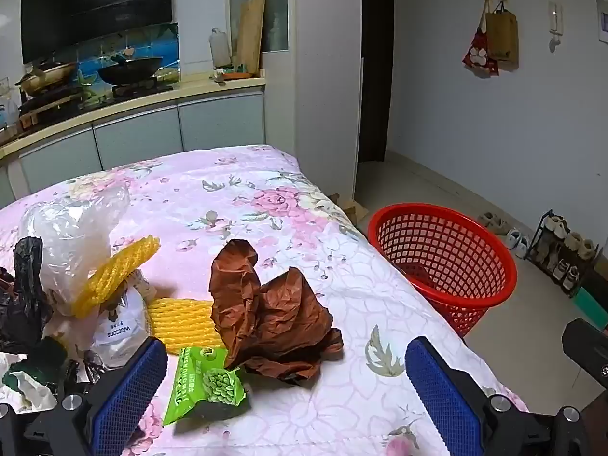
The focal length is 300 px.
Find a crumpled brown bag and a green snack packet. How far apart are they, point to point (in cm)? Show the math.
Crumpled brown bag: pixel (275, 315), depth: about 15.8 cm
Green snack packet: pixel (208, 385), depth: about 15.8 cm
Gap across the image: about 5.8 cm
Depth gap = 15.8 - 15.8 = 0.0 cm
Distance = sqrt(gap across the image^2 + depth gap^2) = sqrt(5.8^2 + 0.0^2) = 5.8 cm
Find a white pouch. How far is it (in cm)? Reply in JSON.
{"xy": [121, 324], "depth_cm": 18.4}
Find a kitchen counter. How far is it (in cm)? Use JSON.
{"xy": [91, 113], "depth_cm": 88.2}
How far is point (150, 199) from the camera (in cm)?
40.4
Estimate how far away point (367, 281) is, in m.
0.255
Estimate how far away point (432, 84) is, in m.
1.723
